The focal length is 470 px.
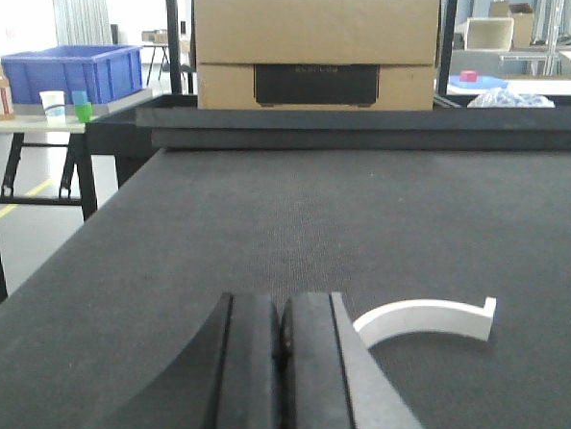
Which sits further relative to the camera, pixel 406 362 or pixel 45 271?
pixel 45 271

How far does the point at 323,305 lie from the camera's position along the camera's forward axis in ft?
0.351

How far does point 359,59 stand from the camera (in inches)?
35.13

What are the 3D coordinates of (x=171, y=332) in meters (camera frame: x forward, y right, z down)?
(0.388, -0.091, 0.094)

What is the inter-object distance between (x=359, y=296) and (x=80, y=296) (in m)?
0.253

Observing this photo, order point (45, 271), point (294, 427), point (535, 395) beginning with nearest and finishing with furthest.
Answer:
point (294, 427) → point (535, 395) → point (45, 271)

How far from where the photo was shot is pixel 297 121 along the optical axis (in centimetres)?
89.8

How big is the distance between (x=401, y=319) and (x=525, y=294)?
0.453ft

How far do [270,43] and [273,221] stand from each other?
43.0 centimetres

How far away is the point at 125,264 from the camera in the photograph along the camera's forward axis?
0.498 metres

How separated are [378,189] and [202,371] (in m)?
0.653

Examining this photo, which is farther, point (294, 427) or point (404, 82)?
point (404, 82)

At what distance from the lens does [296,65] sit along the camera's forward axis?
35.21 inches

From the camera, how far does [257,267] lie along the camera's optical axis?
0.488m

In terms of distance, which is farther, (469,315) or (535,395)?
(469,315)

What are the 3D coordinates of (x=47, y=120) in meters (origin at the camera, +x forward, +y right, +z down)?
(1.341, -0.675, -0.266)

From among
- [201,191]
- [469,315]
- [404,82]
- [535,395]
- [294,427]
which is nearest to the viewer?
[294,427]

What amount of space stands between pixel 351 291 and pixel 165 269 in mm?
185

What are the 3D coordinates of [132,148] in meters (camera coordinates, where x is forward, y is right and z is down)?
(1.287, -0.416, -0.179)

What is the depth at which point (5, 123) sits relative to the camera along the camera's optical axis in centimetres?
134.3

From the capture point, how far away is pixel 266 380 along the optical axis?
0.274 ft

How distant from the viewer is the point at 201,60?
2.905 feet

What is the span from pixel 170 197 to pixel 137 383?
1.246 ft
